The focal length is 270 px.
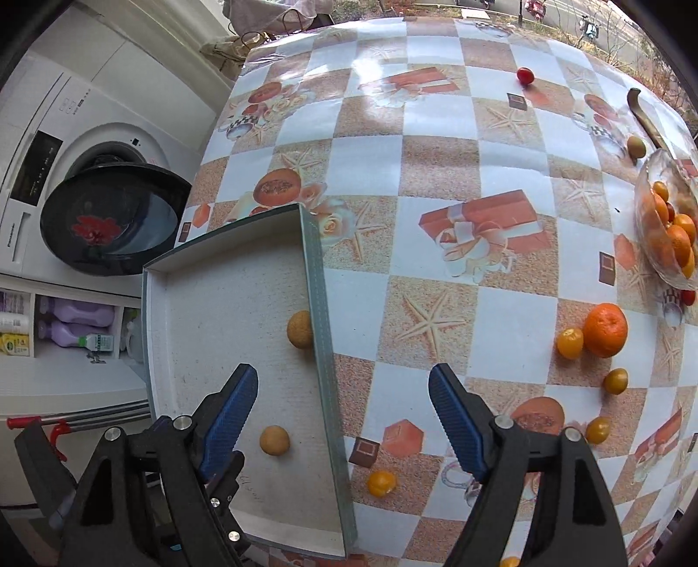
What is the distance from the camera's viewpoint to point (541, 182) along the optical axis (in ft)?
0.52

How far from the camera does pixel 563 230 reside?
0.15 m

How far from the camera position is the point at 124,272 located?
647mm

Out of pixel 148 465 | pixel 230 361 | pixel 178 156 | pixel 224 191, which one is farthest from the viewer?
pixel 178 156

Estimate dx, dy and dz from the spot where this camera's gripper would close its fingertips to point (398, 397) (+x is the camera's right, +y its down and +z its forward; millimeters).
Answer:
(39, 35, 52)

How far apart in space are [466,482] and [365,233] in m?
0.21

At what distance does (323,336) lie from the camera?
0.18 metres

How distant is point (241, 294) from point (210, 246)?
0.06 meters

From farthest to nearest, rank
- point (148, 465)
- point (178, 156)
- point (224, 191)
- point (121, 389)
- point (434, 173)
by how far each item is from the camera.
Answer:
point (178, 156)
point (121, 389)
point (224, 191)
point (434, 173)
point (148, 465)

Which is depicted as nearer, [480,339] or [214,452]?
[214,452]

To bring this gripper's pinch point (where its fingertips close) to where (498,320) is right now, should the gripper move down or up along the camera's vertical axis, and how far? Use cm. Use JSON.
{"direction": "up", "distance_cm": 2.1}

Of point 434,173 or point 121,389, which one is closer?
point 434,173

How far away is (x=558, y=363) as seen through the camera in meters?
0.14

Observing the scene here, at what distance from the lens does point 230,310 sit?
232 millimetres

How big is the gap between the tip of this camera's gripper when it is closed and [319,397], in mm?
81

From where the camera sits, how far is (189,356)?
245mm

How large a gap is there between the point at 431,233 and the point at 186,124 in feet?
4.17

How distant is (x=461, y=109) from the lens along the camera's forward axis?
18.5cm

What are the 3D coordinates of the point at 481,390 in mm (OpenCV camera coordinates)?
(97, 65, 162)

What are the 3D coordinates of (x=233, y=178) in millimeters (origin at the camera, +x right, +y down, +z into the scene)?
(-120, -133, 259)

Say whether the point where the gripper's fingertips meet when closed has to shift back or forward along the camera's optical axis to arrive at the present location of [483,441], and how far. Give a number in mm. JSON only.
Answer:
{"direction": "back", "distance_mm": 66}

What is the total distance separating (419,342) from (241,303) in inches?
6.03

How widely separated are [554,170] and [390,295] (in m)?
0.18

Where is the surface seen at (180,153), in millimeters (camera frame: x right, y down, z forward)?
(-601, -535, 758)

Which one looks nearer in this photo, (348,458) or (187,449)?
(187,449)

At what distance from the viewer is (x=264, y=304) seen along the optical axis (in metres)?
0.22
